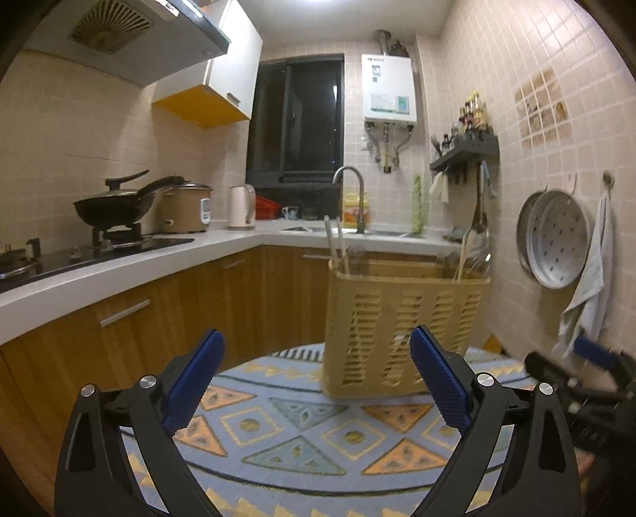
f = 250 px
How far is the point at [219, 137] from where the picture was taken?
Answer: 134.4 cm
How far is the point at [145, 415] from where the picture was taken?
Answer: 4.7 cm
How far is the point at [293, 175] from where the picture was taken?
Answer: 162.0 cm
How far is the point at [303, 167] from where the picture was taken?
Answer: 161.5 cm
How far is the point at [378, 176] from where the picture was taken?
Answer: 148.9 cm
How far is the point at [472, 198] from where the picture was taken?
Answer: 103.5 cm
